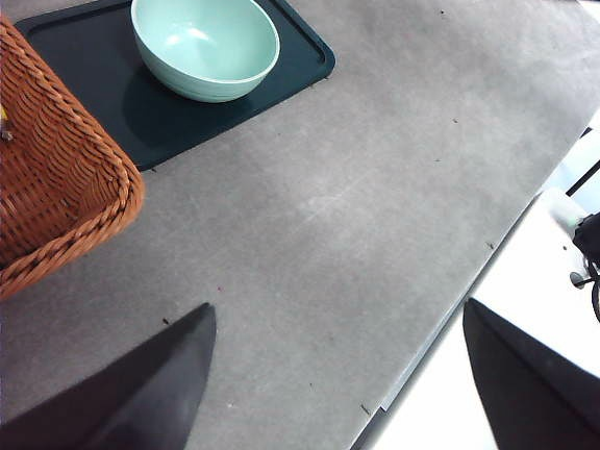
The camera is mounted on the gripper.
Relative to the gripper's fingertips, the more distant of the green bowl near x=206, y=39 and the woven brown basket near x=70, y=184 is the green bowl.
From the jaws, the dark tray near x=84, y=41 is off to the left as seen in the photo.
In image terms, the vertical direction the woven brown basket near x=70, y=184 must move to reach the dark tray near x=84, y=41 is up.
